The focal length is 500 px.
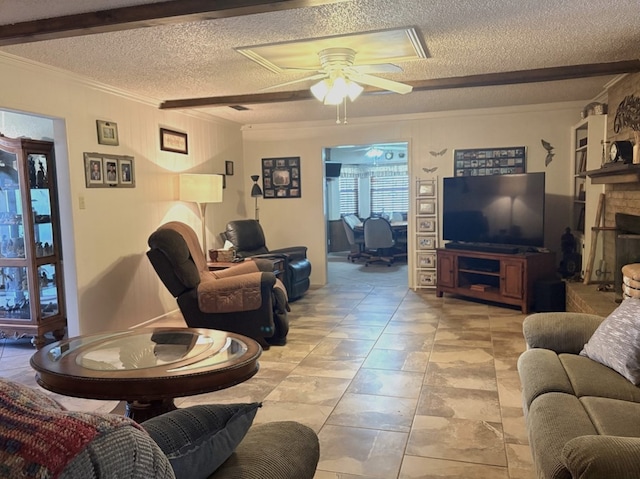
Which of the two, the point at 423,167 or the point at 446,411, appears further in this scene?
the point at 423,167

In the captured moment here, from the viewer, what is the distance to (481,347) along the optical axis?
13.0 ft

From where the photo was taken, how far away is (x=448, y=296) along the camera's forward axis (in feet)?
19.3

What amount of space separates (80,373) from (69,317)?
2304mm

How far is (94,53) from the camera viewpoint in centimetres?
334

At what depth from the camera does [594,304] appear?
3936mm

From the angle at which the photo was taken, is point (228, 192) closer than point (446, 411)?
No

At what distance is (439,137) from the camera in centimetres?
614

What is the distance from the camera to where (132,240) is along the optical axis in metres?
4.68

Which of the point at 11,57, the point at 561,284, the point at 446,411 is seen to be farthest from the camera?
the point at 561,284

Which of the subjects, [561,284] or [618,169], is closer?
[618,169]

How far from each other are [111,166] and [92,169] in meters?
0.23

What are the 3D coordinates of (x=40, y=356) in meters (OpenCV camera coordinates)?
(-1.26, 0.53, 2.26)

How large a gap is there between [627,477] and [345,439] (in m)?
1.50

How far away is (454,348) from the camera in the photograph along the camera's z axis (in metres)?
3.95

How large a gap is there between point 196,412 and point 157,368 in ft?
3.41

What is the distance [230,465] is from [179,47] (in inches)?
111

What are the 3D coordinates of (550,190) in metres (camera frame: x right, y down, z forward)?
(2.68, -0.57, 5.82)

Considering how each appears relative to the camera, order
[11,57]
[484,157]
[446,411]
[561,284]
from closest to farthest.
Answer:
[446,411]
[11,57]
[561,284]
[484,157]

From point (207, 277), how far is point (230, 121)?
303cm

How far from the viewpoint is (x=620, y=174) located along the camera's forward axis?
3.87 m

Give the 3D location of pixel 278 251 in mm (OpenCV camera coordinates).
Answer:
(-500, 145, 6035)

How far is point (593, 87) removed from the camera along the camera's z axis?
4789 mm
